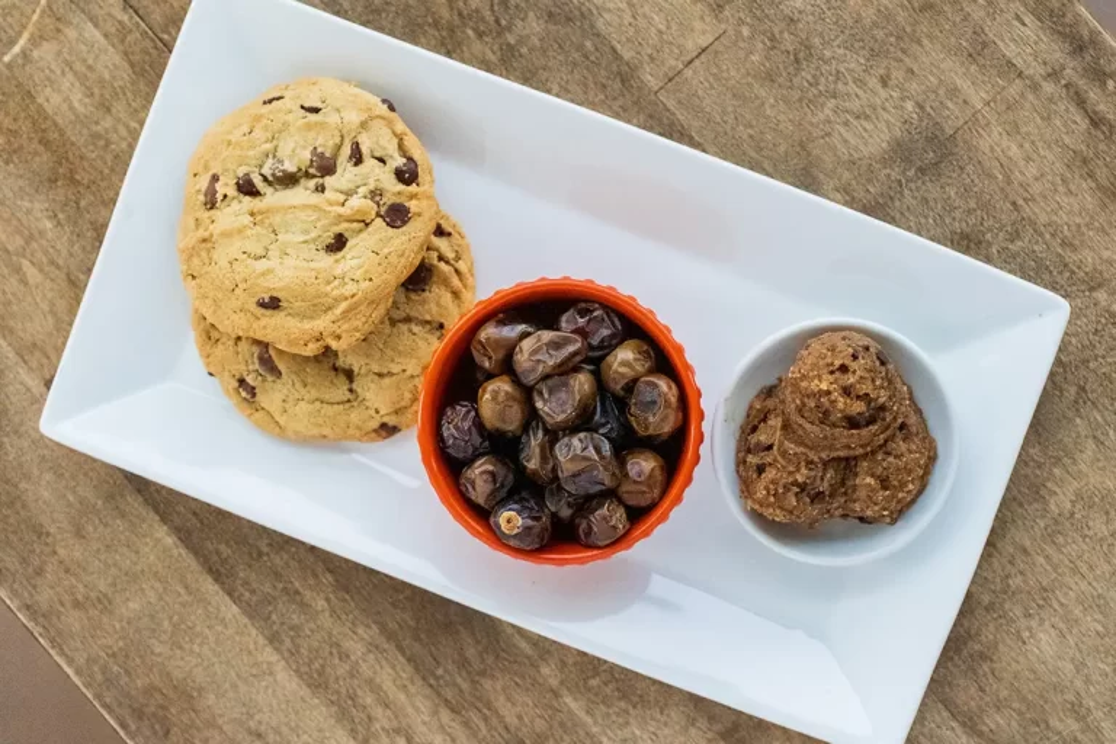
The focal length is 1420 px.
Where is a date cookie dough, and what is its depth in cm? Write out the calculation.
Pixel: (831, 429)
Opposite edges: (744, 503), (907, 387)
Apparent size = sqrt((907 - 744)^2 + (503 - 387)^2) = 200 px
Actual size: about 6.3 cm
Distance from the camera = focal length * actual size / apparent size = 1420 * 6.3 / 200 = 44.7 cm
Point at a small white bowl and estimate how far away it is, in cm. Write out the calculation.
Pixel: (834, 531)
Opposite edges: (773, 336), (890, 554)
Apparent size = sqrt((890 - 773)^2 + (554 - 336)^2) = 247 px
Actual size: about 8.1 cm
Distance from the camera = focal length * actual size / apparent size = 1420 * 8.1 / 247 = 46.6 cm
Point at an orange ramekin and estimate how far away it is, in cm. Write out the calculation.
Pixel: (462, 348)
Opposite edges: (419, 403), (701, 426)
Apparent size = sqrt((701 - 419)^2 + (426 - 403)^2) = 283 px
Actual size: about 8.8 cm
Distance from the camera = focal length * actual size / apparent size = 1420 * 8.8 / 283 = 44.2 cm
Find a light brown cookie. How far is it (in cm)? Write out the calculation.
Pixel: (358, 369)
Opposite edges: (244, 413), (474, 288)
Apparent size = sqrt((474 - 244)^2 + (413 - 288)^2) = 262 px
Actual size: about 8.8 cm
Distance from the camera = focal length * actual size / apparent size = 1420 * 8.8 / 262 = 47.7 cm
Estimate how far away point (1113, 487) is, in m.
0.50
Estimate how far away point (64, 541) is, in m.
0.52
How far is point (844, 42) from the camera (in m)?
0.50
